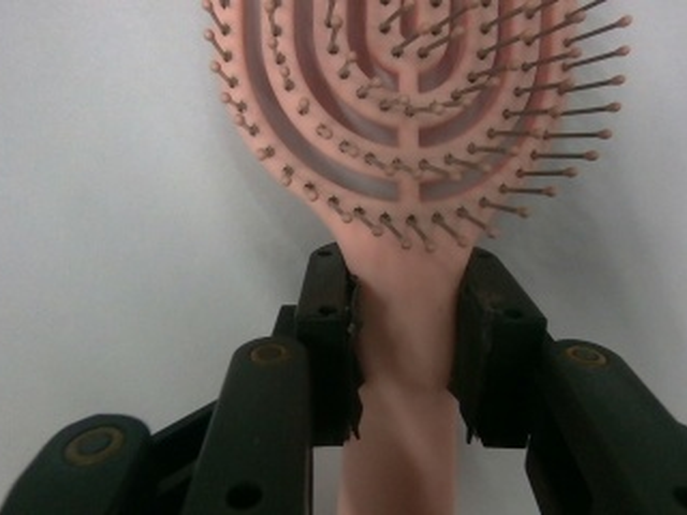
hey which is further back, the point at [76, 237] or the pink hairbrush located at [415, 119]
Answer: the point at [76, 237]
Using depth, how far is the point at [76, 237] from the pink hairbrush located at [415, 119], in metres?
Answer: 0.077 m
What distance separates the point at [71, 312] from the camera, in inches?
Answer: 4.2 in
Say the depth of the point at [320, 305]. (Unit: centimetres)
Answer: 7.4 cm
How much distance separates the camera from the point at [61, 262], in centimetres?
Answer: 10.3 cm
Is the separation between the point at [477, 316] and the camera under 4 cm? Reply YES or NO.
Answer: NO
